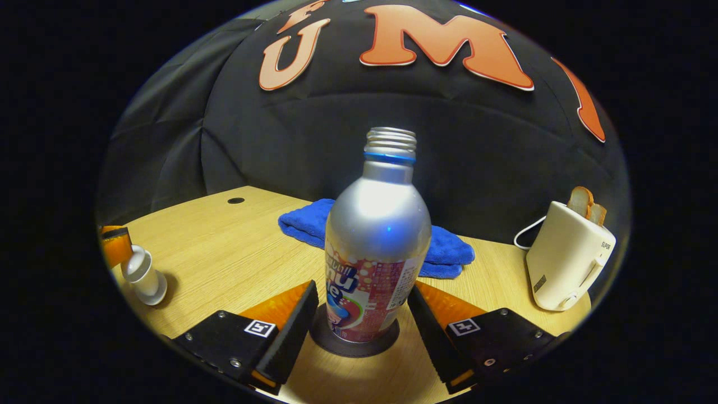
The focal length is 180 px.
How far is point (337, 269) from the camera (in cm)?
9.1
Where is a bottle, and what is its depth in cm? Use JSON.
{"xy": [377, 240], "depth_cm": 7.9}
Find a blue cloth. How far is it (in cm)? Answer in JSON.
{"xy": [303, 223], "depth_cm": 30.8}
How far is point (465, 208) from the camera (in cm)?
33.3
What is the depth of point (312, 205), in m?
0.375
